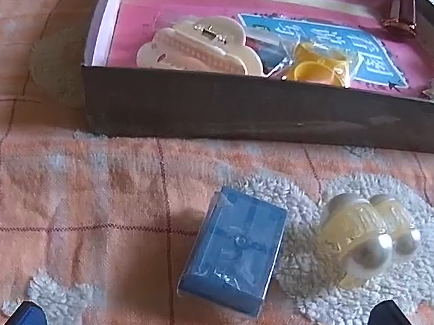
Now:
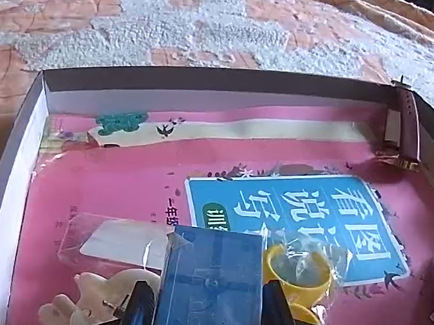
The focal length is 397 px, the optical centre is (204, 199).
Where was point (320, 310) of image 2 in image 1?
[339, 71]
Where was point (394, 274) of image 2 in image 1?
[396, 84]
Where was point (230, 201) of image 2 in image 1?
[271, 25]
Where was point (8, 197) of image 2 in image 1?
[109, 5]
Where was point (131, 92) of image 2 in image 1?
out of view
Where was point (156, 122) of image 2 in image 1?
out of view
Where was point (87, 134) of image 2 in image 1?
out of view
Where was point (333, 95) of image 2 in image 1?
out of view
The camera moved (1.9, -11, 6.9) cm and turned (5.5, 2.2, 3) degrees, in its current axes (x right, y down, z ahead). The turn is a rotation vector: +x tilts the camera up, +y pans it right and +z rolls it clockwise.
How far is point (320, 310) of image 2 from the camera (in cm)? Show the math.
Match in image 1: (339, 71)
Lens distortion: too large to triangulate
Depth by eye ≈ 17.1 cm
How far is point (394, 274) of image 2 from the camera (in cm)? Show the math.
Match in image 1: (396, 84)
Lens distortion: too large to triangulate
Depth by eye ≈ 20.5 cm
